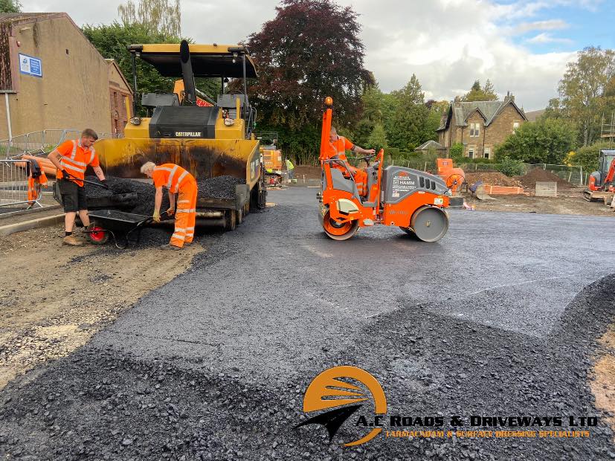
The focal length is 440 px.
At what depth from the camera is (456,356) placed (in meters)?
3.04

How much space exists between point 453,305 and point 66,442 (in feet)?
10.6

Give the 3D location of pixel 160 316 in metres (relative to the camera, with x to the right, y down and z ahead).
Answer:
(-1.24, 0.72, 3.66)

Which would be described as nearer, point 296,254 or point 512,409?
point 512,409

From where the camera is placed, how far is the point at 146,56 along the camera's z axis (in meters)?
8.02

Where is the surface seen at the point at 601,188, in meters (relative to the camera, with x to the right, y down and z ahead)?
(12.38, -1.77, 18.35)

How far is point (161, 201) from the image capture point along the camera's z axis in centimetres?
595

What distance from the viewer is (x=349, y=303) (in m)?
4.10

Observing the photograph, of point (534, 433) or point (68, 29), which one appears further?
point (68, 29)

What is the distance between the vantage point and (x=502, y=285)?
4.84 m

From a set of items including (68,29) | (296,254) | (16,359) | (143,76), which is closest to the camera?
(16,359)

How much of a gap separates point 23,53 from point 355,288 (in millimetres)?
22295

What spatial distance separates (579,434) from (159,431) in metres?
2.15

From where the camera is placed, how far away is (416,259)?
238 inches

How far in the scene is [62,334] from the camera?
128 inches

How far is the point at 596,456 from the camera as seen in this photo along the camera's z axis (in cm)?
210

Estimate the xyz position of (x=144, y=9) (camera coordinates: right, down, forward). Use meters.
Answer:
(-16.59, -22.53, 44.39)

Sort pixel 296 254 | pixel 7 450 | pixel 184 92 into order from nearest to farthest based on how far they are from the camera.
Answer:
pixel 7 450
pixel 296 254
pixel 184 92

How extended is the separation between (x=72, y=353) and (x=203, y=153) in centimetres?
500

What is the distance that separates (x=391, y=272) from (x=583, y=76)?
47619 mm

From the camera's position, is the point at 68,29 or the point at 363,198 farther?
the point at 68,29

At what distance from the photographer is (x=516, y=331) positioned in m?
3.50

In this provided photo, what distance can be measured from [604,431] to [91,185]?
660 cm
